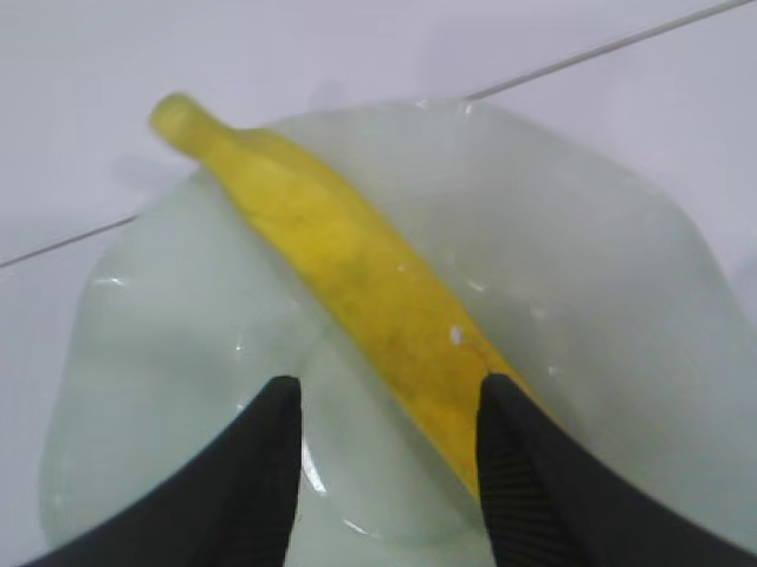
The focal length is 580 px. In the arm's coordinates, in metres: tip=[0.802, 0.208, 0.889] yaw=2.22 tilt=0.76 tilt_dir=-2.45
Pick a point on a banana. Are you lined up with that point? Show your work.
Banana: at (354, 278)
Where the gripper would land if lowered straight down: (399, 458)
Offset right in the picture ≈ -0.015 m
Offset up in the picture ≈ 0.055 m
Picture right, in the arm's axes = (cos(yaw), sin(yaw)) = (cos(2.22), sin(2.22)) = (-0.605, 0.797)
Picture up, in the arm's axes = (-sin(yaw), cos(yaw)) = (-0.797, -0.605)
Move = offset right · picture right + offset up · picture up = -0.015 · (-0.605, 0.797) + 0.055 · (-0.797, -0.605) = (-0.035, -0.045) m
Target = tip + move = (0.802, 0.208) + (-0.035, -0.045) = (0.767, 0.163) m
Distance to move = √((-0.035)² + (-0.045)²) = 0.057 m
Lined up (within 0.02 m)? 0.057 ≥ 0.02, so no
